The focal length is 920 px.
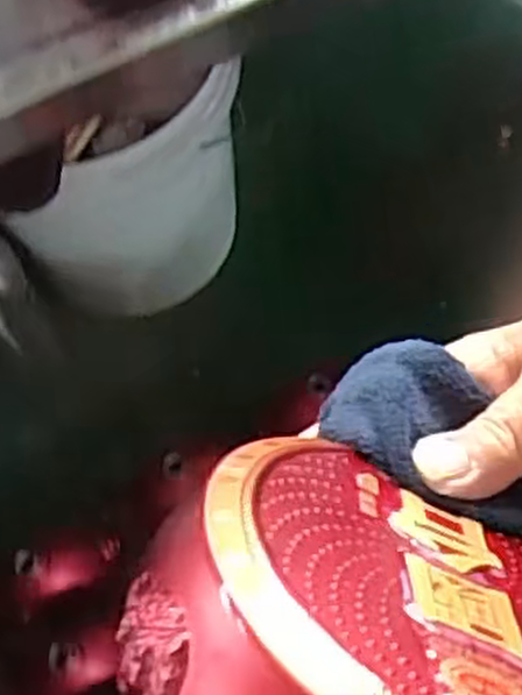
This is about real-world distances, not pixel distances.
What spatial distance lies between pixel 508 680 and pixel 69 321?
1.01m

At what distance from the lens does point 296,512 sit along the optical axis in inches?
9.13

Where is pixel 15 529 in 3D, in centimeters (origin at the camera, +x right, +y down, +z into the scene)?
(-32.9, 24.3, 127.9)

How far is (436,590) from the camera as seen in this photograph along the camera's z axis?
8.92 inches

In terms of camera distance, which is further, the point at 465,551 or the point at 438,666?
the point at 465,551

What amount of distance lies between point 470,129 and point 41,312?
696 millimetres

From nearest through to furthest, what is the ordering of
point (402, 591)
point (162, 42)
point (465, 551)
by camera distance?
point (402, 591) → point (465, 551) → point (162, 42)

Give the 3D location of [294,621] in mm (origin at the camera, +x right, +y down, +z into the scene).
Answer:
(7, 57, 195)

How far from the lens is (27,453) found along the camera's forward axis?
125.1 centimetres

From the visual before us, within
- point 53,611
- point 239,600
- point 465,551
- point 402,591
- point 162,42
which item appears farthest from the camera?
point 53,611

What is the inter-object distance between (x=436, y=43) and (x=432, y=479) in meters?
1.15

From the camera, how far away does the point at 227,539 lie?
212mm

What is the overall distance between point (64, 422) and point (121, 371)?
0.11 metres

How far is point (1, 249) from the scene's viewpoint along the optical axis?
3.213 ft

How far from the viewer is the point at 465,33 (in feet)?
4.25

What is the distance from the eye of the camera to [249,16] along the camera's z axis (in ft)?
1.71

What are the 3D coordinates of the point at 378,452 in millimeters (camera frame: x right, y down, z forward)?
(35, 31, 273)

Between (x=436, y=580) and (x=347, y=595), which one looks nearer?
(x=347, y=595)

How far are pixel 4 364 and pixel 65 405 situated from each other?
9.6 centimetres

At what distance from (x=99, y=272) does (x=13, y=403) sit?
0.23m

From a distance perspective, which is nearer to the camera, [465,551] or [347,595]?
[347,595]

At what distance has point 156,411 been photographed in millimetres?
1238

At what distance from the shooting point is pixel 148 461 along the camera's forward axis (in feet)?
4.16
